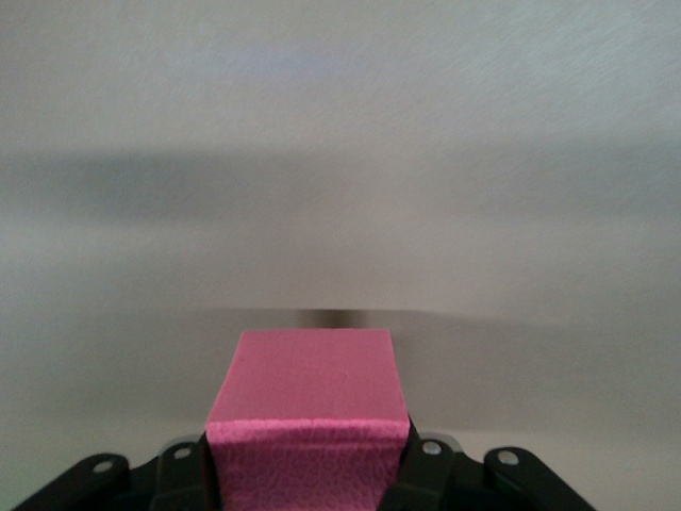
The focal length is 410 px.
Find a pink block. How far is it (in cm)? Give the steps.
Pixel: (309, 425)
Opposite edges: (208, 419), (408, 419)
Size in pixels = 408 - 208 = 200 px
Physical size ~ 5.6 cm
Distance = focal length * physical size / size in pixels = 410 * 5.6 / 200 = 11.5 cm
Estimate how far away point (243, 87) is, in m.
0.170
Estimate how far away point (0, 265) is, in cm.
20.8
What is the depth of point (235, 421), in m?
0.114
